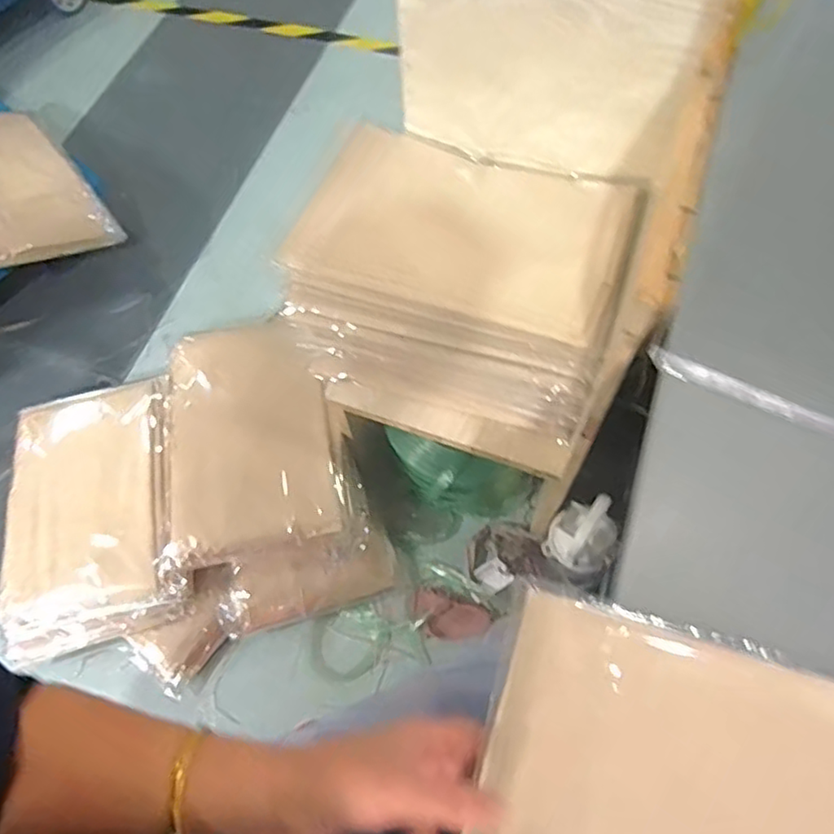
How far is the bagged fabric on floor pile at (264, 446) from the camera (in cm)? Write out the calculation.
Edges: (253, 324), (253, 551)
Actual size: about 36.4 cm
Size in pixels = 551 - 324 = 227 px
Focal length: about 640 px
Depth = focal length * actual size / size in pixels = 640 * 36.4 / 227 = 102.6 cm
